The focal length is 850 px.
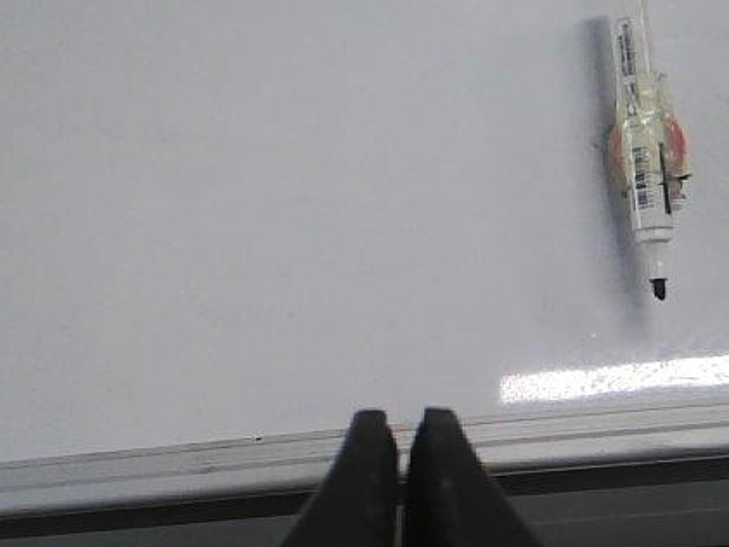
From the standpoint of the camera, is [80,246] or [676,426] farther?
[80,246]

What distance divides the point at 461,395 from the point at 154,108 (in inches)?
6.87

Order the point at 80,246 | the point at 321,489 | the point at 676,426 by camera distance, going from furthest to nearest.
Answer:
the point at 80,246
the point at 676,426
the point at 321,489

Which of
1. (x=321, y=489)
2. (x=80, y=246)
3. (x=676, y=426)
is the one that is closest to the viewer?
(x=321, y=489)

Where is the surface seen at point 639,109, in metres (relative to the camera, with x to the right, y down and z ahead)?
(0.104, -0.062, 0.318)

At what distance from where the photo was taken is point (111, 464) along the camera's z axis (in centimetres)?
33.3

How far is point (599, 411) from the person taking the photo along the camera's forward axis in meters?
0.323

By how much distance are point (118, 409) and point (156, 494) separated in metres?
0.036

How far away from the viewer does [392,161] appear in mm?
348

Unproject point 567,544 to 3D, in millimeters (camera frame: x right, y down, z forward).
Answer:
(83, 110, 354)

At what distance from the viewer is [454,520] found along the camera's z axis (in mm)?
86

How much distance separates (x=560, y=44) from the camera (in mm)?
353

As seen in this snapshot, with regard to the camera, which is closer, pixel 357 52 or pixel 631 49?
pixel 631 49

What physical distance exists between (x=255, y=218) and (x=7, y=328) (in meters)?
0.106

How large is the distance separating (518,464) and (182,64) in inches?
8.43

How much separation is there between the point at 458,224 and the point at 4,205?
7.34 inches

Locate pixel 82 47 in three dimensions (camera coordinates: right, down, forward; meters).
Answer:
(-0.121, -0.098, 0.371)

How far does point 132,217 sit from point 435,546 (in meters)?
0.291

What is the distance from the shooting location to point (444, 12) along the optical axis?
36.0cm

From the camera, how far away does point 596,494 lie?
325 millimetres

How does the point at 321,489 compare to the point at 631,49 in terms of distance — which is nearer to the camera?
the point at 321,489

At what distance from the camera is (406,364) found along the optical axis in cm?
33.1

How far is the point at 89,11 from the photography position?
1.228 feet
